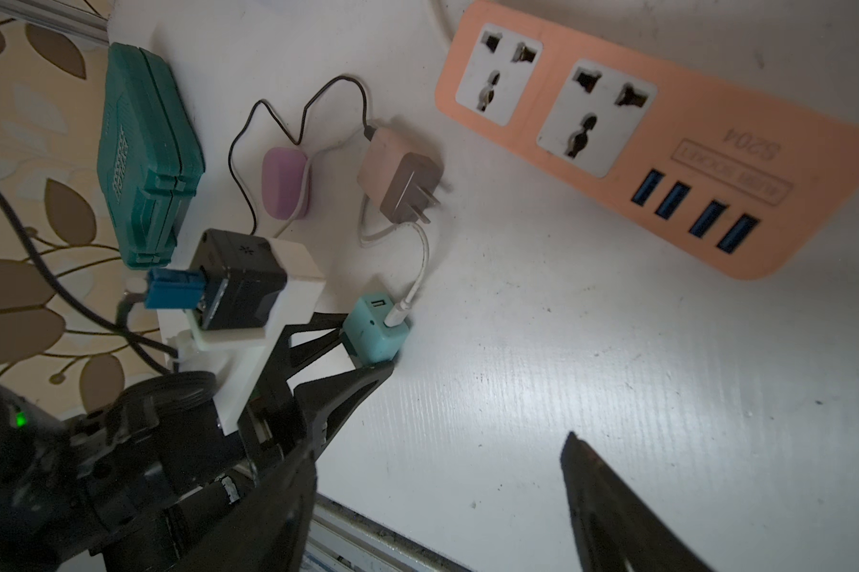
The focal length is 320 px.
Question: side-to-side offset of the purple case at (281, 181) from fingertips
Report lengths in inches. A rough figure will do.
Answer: 5 inches left.

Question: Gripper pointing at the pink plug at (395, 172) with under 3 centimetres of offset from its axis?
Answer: No.

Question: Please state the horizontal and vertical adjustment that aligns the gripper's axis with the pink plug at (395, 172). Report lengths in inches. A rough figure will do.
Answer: 1 inch left, then 2 inches up.

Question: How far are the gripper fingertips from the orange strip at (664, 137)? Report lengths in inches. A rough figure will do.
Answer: About 5 inches.

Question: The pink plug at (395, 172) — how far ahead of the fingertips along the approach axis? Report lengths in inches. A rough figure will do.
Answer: About 5 inches.

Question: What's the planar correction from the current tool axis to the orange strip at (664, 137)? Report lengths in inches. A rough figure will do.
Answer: 3 inches right, then 3 inches up.

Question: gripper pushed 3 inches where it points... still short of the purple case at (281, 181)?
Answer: Yes.

